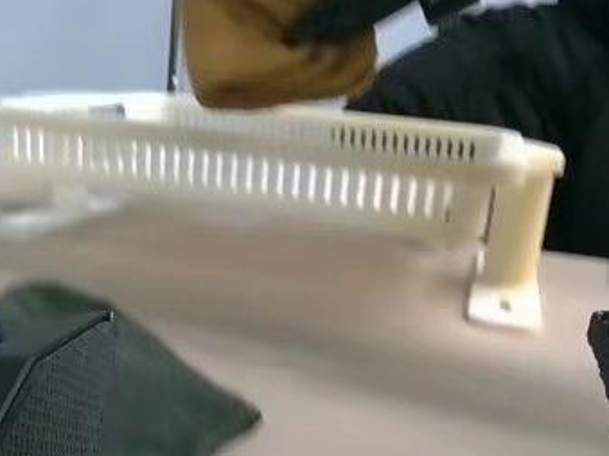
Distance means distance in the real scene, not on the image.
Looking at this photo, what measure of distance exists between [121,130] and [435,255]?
0.278m

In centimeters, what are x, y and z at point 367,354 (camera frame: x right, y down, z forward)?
(3.2, 6.6, 36.4)

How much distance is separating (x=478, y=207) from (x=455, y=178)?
21mm

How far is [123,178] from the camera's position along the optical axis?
1.428 ft

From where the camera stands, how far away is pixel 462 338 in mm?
399

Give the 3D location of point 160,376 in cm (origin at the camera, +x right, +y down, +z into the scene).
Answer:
(-5.8, 6.0, 28.4)

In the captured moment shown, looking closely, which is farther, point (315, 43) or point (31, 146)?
point (31, 146)

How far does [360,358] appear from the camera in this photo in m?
0.358

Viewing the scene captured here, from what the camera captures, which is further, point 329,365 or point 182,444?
point 329,365

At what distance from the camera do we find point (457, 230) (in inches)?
15.05

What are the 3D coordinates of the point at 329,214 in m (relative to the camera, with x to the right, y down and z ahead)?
(0.014, -0.007, 0.401)

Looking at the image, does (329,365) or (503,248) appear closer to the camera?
(329,365)

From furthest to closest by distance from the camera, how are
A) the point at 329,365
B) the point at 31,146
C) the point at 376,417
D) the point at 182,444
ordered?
the point at 31,146 → the point at 329,365 → the point at 376,417 → the point at 182,444

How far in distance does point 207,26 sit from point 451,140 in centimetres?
16.7

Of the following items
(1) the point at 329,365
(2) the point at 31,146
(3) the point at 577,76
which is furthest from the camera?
(3) the point at 577,76

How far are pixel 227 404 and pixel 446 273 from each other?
0.276m

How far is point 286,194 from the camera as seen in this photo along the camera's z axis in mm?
402

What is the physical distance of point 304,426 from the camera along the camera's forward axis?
0.281 m

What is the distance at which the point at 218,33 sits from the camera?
1.149ft

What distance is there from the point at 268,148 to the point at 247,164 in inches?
0.72

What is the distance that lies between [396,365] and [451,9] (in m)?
0.176

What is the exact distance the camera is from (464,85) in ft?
2.736

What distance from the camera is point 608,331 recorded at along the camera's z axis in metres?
0.098
